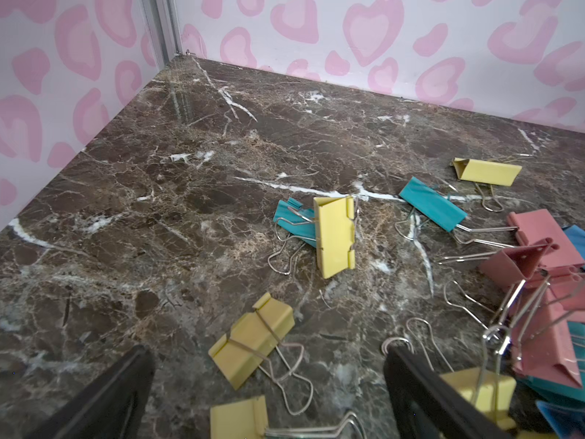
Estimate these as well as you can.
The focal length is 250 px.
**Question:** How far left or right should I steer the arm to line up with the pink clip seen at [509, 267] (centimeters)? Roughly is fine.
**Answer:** Right 16cm

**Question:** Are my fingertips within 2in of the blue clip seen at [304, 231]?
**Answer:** Nope

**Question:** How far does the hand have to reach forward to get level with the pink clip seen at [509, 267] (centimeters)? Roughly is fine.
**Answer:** 7cm

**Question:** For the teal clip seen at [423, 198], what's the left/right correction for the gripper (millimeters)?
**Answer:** Right 140mm

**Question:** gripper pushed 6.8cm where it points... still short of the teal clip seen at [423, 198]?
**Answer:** Yep

